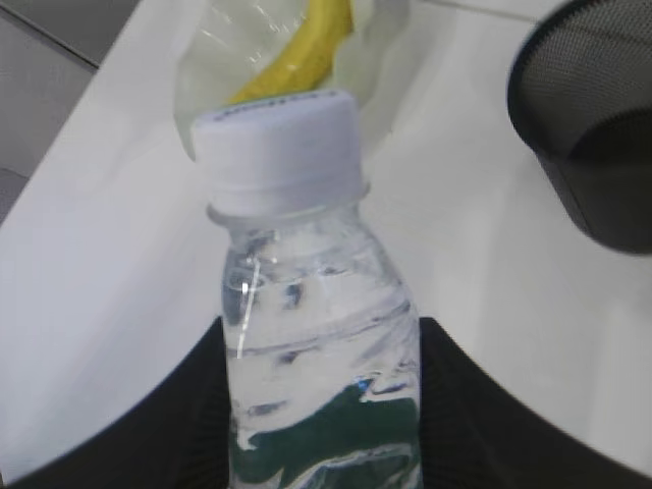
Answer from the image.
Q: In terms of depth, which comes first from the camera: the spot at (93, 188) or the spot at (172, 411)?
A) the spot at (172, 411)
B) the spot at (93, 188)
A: A)
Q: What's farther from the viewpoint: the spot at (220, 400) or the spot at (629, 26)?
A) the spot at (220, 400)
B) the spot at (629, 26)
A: B)
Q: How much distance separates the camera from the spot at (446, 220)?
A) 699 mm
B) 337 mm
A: B)
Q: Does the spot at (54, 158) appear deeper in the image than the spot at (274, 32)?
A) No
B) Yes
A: B)
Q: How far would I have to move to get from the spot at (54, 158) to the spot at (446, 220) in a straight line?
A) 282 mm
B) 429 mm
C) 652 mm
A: C)
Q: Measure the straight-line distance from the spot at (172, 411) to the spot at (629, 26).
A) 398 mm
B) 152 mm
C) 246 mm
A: C)
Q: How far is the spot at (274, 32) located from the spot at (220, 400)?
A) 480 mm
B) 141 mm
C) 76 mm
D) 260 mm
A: A)
